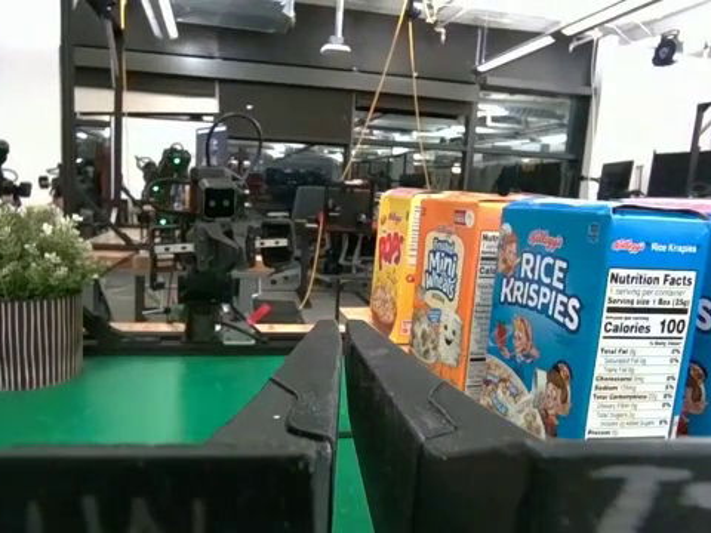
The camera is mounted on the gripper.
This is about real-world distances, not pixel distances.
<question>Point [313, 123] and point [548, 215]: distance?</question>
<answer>434.3 centimeters.</answer>
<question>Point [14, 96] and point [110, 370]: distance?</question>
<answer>360.3 centimeters.</answer>
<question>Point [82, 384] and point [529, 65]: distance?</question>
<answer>522.4 centimeters.</answer>
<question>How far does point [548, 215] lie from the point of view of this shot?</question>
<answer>22.6 centimeters.</answer>
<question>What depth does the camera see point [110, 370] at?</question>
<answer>61.7 centimeters.</answer>
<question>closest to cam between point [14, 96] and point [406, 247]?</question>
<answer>Point [406, 247].</answer>
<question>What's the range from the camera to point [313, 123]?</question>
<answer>435.0 centimeters.</answer>
